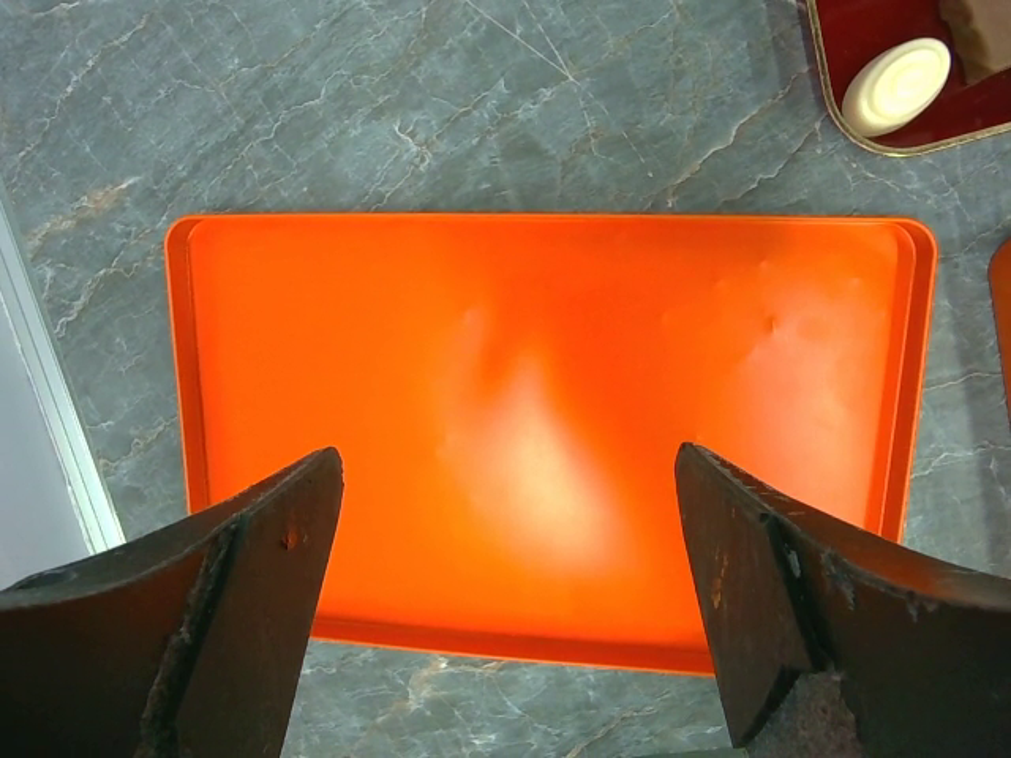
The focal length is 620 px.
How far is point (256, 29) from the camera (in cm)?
26.6
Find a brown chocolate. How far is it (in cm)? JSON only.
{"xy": [977, 43], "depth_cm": 21.8}
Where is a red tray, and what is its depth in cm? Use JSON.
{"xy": [507, 375], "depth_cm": 27.8}
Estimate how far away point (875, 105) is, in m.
0.228
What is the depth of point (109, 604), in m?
0.064
